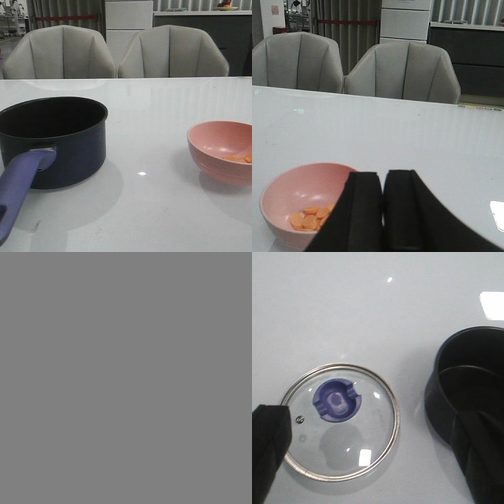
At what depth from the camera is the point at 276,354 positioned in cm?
42.3

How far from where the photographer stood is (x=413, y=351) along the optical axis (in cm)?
44.9

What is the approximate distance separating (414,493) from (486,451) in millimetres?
270

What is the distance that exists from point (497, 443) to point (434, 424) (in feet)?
0.916

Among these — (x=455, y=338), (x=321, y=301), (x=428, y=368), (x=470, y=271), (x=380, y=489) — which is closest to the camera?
(x=380, y=489)

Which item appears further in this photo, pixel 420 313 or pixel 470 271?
pixel 470 271

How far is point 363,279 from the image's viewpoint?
21.54 inches

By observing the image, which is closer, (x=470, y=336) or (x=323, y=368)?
(x=470, y=336)

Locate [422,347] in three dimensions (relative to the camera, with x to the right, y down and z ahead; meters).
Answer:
(0.080, -0.055, 0.456)

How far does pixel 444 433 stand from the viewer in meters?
0.342

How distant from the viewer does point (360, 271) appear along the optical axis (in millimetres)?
561

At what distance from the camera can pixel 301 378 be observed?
39.3 cm

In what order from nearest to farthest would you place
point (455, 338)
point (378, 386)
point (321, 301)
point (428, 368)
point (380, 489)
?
point (380, 489) → point (455, 338) → point (378, 386) → point (428, 368) → point (321, 301)

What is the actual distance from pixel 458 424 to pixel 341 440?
0.275 m

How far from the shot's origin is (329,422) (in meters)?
0.311

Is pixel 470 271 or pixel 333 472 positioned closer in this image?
pixel 333 472

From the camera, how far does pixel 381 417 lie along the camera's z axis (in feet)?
1.237

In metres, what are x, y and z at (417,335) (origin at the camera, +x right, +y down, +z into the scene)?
(0.073, -0.079, 0.471)

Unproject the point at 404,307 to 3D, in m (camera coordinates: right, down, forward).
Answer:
(0.054, -0.141, 0.509)

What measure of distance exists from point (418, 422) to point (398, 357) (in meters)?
0.119

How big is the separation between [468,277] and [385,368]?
321mm

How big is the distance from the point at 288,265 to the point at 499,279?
47.0cm

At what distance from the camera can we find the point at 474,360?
1.357ft
